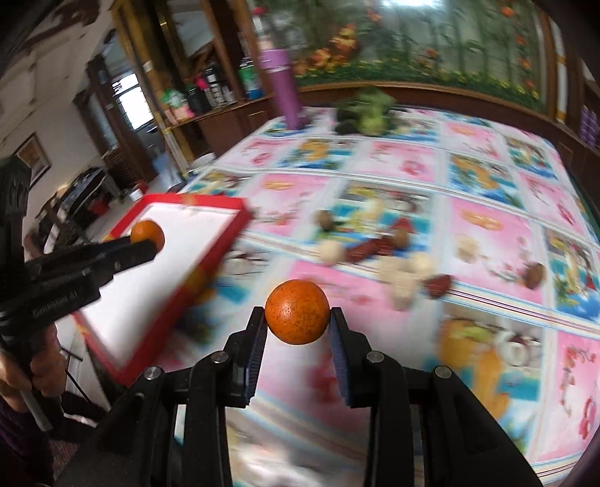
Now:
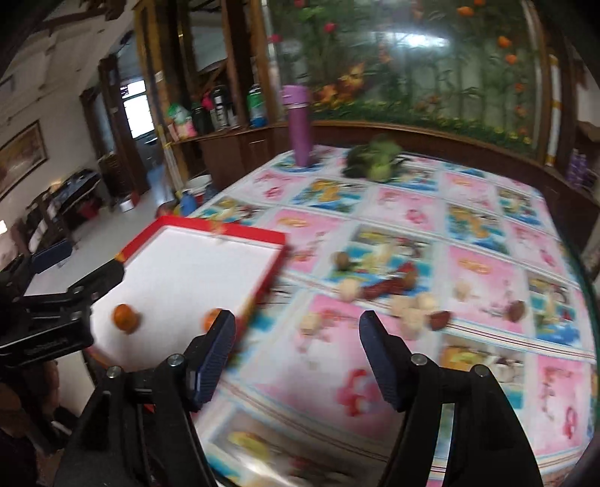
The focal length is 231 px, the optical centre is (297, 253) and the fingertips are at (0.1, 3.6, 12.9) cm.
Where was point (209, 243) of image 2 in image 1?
[181, 215]
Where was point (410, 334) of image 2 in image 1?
[402, 303]
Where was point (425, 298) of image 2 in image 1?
[421, 260]
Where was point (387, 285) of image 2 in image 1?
[375, 245]
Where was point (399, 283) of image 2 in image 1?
[389, 243]
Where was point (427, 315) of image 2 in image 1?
[423, 280]
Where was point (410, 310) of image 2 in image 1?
[402, 274]
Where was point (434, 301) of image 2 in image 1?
[432, 262]
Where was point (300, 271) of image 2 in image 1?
[278, 235]
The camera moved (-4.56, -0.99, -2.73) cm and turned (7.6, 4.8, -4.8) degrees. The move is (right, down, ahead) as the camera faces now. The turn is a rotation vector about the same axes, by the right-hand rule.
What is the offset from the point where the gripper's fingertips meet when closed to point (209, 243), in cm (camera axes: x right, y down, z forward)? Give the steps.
In image 1: (181, 215)
Lens distortion: too large to triangulate
Depth by eye ≈ 34.3 cm
Right of the camera ≈ -13.8 cm
Down from the camera ≈ -1.6 cm
From the fingertips = (right, down, depth) - fingertips = (-13.8, -1.6, 34.3) - (0.1, 3.6, 12.9) = (-13.9, -5.2, 21.4) cm
Between the fingers? no
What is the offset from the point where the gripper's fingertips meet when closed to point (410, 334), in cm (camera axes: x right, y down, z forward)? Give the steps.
In image 1: (402, 303)
Lens distortion: too large to triangulate
Depth by eye ≈ 20.0 cm
Right of the camera ≈ 11.3 cm
Down from the camera ≈ 8.0 cm
From the fingertips = (right, down, depth) - fingertips = (11.3, 8.0, 20.0) - (0.1, 3.6, 12.9) = (11.2, 4.4, 7.1) cm
Between the fingers? no
